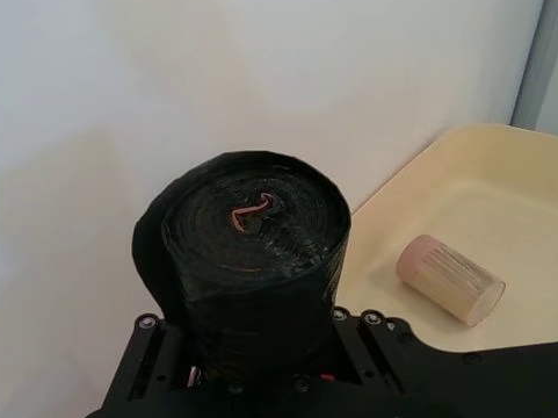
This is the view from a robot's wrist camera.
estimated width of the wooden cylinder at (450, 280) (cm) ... 4.9
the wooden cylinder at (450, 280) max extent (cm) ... 8.9
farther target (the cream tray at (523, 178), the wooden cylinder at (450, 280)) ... cream tray
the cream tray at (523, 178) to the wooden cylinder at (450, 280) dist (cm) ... 21.8
